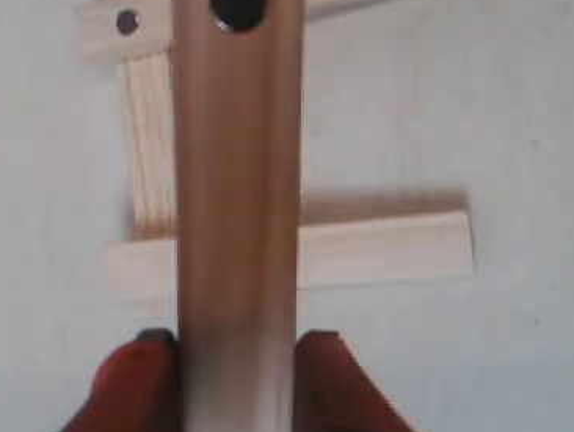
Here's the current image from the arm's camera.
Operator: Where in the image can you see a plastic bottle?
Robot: This image doesn't seem to have a plastic bottle in it.
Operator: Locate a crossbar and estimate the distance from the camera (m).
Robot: (148, 139), 0.239 metres
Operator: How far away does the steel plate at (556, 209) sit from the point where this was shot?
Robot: The camera can't see the steel plate from here.
